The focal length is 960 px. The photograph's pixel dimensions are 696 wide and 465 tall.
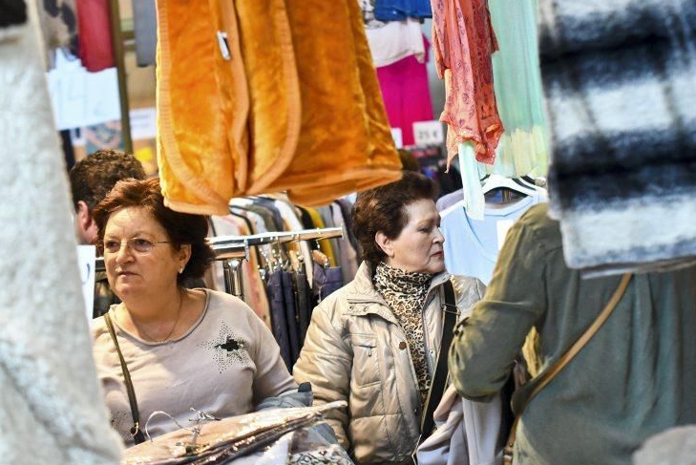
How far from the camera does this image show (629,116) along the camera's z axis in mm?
1378

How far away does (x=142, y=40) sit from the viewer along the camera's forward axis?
4.93m

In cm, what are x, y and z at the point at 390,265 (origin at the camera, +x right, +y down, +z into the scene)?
(18, 14, 394)

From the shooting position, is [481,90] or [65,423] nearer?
[65,423]

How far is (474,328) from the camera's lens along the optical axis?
2479 millimetres

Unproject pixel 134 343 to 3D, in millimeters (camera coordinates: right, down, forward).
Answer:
(-680, 352, 3064)

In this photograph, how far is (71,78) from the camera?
488 cm

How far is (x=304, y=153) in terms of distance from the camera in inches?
73.3

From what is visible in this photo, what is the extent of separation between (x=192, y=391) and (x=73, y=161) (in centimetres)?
231

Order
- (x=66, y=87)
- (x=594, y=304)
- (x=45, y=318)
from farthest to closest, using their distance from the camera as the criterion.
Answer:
(x=66, y=87) → (x=594, y=304) → (x=45, y=318)

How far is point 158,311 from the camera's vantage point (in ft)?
10.3

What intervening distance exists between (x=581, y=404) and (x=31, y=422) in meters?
1.61

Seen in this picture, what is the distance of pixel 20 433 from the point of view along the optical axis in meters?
1.08

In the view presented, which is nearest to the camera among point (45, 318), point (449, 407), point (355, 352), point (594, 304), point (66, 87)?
point (45, 318)

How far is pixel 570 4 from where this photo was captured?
1.39 m

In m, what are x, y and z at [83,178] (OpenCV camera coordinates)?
(-1.05, -0.22, 3.82)

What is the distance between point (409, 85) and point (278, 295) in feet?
9.17

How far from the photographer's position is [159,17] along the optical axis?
190 centimetres

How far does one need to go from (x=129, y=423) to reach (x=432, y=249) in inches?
59.8

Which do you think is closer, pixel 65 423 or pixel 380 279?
pixel 65 423

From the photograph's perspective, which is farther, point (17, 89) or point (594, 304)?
point (594, 304)

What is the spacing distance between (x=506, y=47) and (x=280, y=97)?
97.3 inches

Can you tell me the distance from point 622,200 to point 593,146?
89 millimetres
